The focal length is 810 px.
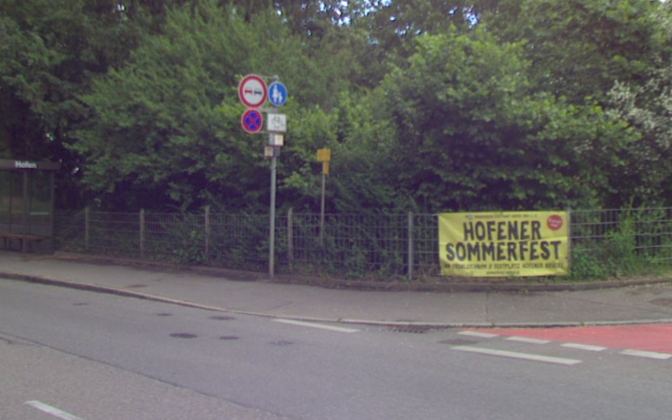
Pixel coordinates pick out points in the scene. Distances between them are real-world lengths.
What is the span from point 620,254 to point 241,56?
9807mm

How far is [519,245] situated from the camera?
1276 centimetres

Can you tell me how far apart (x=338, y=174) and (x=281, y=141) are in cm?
119

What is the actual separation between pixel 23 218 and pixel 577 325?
732 inches

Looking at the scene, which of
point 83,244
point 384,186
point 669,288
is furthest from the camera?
point 83,244

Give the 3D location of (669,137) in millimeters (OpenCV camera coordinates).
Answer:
(5328, -1134, 13002)

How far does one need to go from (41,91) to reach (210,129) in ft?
18.0

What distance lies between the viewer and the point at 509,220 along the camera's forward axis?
42.0 feet

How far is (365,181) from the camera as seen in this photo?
541 inches

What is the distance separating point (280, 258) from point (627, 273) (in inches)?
233

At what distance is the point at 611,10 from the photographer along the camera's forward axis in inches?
548

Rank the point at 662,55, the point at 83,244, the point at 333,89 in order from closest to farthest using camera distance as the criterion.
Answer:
the point at 662,55 < the point at 333,89 < the point at 83,244

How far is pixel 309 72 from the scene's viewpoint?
1862cm

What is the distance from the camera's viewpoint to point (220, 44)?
18927 mm

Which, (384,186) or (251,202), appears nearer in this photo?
(384,186)

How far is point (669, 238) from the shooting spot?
1378 cm

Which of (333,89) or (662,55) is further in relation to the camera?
(333,89)

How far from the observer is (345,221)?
1542cm

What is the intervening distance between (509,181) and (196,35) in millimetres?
8871

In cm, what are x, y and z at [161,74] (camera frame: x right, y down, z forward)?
(-402, -305, 1844)

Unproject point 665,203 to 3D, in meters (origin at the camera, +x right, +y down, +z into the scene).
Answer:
(5.70, -0.11, 14.12)

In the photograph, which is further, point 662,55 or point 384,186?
point 662,55

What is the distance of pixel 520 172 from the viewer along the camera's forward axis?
12.8 metres
